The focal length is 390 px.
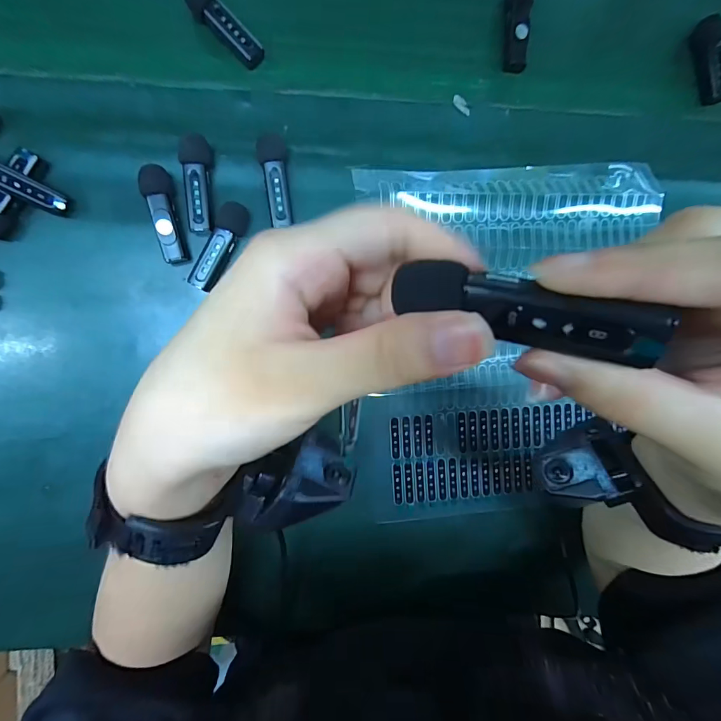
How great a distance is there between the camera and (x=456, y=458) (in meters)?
0.31

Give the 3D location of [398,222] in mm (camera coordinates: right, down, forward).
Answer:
(11, -40, 114)

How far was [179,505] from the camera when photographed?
5.16 inches

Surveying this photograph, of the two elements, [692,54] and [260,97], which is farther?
[692,54]

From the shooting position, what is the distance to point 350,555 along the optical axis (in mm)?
292

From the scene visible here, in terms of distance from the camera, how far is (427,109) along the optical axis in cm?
29.8

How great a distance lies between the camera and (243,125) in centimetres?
28.0

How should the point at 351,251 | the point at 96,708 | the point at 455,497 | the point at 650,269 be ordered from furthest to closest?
the point at 455,497
the point at 96,708
the point at 351,251
the point at 650,269

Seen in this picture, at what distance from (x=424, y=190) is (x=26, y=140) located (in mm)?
270

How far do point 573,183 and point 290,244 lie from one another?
284 millimetres

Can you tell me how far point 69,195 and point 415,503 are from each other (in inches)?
13.25

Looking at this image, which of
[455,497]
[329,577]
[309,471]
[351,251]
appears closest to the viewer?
[351,251]

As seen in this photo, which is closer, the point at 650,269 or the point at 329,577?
the point at 650,269

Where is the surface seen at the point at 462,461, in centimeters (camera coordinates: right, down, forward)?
(8.1, 8.1, 31.4)

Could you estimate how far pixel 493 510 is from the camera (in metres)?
0.31

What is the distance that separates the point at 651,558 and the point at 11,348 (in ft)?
1.45

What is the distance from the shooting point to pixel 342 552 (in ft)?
0.96

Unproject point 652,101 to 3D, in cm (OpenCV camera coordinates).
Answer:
(24.0, -21.3, 33.3)

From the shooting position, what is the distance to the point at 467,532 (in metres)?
0.31

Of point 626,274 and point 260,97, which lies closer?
point 626,274

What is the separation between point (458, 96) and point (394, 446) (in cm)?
27.1

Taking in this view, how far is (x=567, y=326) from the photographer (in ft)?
0.31

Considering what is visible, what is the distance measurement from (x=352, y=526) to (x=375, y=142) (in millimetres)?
290
